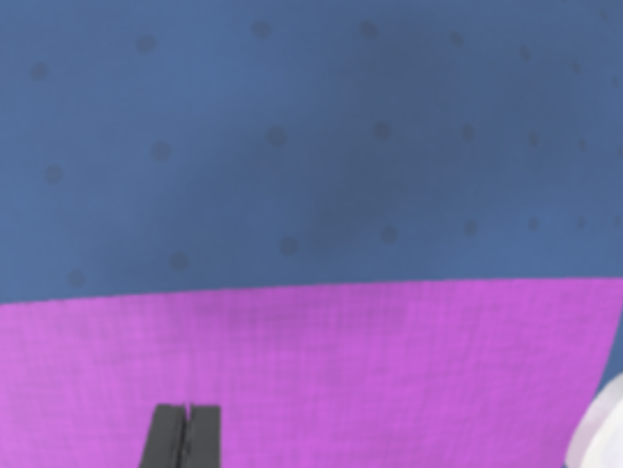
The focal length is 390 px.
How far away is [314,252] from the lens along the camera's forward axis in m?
0.14

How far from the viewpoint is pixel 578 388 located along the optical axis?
202 mm

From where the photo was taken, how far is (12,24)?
0.10 m

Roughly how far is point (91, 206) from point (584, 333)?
0.26 m

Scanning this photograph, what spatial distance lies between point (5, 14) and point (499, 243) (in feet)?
0.71

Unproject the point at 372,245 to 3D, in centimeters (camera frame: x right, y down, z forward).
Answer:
(2.3, 0.4, 14.7)

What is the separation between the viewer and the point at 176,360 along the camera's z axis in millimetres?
135

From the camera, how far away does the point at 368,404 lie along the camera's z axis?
0.16 metres

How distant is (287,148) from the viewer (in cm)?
13.3

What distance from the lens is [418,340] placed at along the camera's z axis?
0.525ft

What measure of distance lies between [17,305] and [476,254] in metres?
0.19

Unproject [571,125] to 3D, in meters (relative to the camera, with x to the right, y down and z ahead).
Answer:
(0.129, -0.059, 0.164)

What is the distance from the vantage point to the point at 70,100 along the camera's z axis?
111 mm

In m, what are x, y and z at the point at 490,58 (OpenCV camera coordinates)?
(0.078, -0.076, 0.147)

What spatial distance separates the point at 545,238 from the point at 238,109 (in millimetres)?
148

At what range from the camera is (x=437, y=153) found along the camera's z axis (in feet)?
0.48
